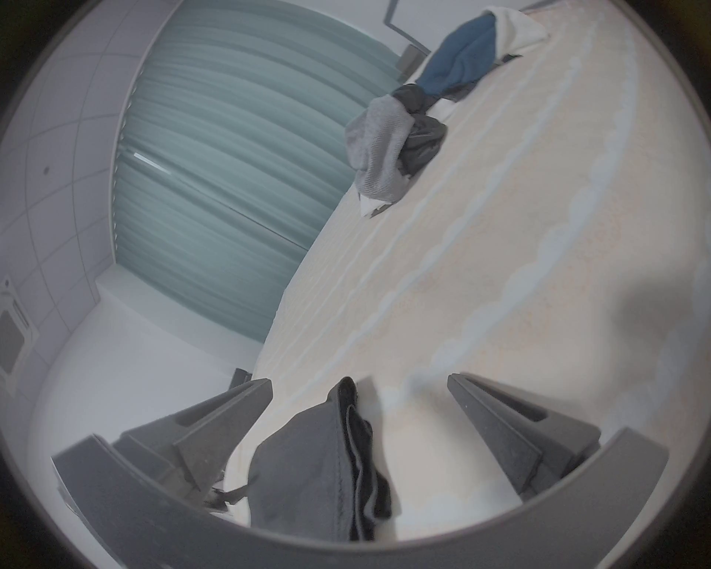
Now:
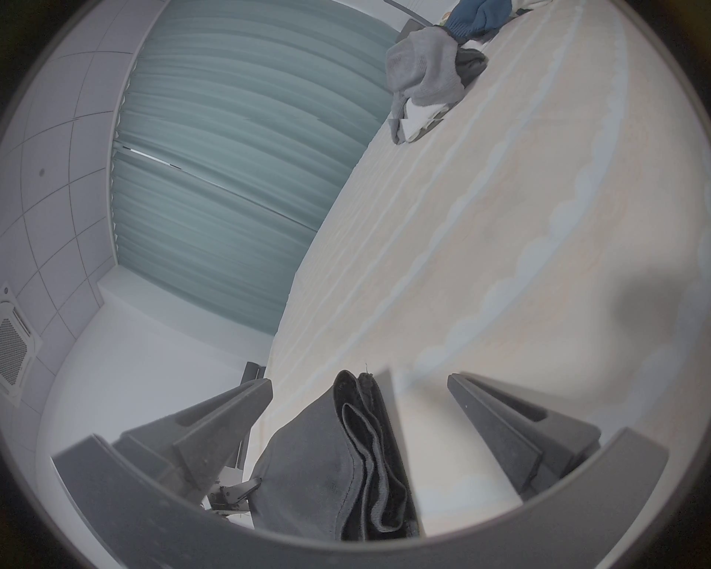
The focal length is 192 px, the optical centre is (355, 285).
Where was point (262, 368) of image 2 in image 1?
[250, 375]
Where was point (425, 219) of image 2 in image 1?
[338, 331]
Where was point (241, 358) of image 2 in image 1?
[231, 364]
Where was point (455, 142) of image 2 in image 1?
[376, 259]
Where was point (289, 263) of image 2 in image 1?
[280, 277]
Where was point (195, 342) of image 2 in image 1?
[187, 345]
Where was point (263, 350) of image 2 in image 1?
[251, 358]
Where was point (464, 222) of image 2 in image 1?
[347, 355]
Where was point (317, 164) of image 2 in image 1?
[310, 186]
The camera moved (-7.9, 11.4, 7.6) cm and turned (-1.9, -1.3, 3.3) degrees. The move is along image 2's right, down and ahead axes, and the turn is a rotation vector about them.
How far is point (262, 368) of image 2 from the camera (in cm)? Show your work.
Match in image 1: (250, 375)
Lens distortion: too large to triangulate
Depth ~ 204.7 cm
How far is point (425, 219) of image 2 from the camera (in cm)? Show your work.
Match in image 1: (338, 331)
Lens distortion: small
Corrected for the turn = (338, 331) rotated by (1.9, 1.3, -3.3) degrees = (345, 325)
Disparity in y = 325 - 219 = 106 px
Pixels from centre = 325 - 285 = 40 px
Depth = (focal length * move down - pixels from centre * move ahead) / disparity = (192 * 11.4 - 40 * 7.6) / 106 = (2188.8 - 304) / 106 = 1884.8 / 106 = 17.8 cm
